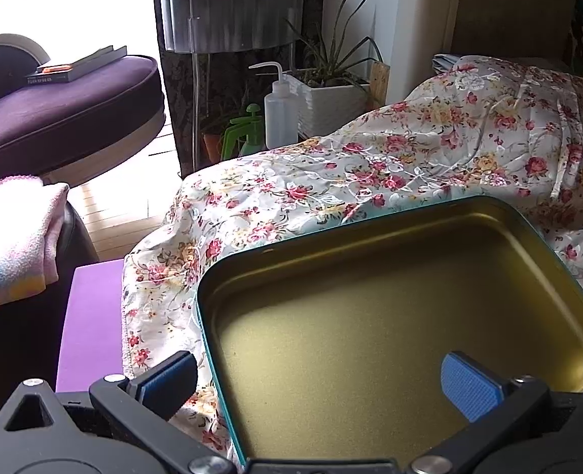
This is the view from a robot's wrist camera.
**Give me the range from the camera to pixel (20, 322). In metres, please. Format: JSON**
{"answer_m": 0.389}

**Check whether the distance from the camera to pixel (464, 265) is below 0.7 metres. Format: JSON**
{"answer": true}

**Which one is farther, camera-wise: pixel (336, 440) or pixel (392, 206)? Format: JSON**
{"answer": "pixel (392, 206)"}

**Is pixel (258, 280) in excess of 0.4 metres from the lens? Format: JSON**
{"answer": false}

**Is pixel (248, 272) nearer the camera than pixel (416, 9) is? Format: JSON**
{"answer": true}

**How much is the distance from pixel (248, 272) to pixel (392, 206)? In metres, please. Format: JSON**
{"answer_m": 0.152}

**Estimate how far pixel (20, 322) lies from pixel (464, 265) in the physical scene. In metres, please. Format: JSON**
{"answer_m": 0.520}

